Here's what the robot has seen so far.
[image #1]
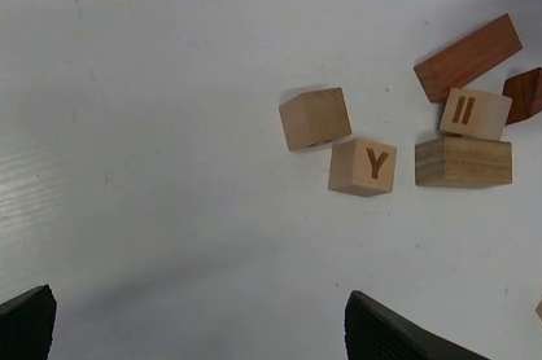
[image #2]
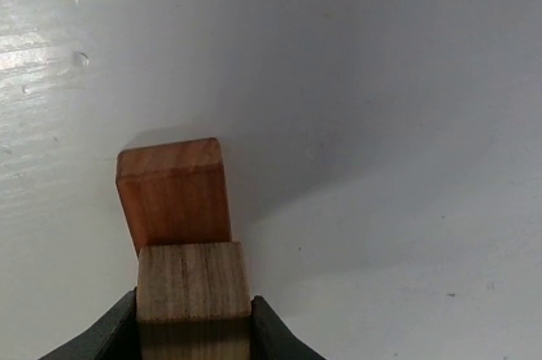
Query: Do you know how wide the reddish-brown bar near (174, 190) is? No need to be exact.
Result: 29 mm
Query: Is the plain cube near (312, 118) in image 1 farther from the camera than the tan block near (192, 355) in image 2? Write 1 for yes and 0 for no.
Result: 1
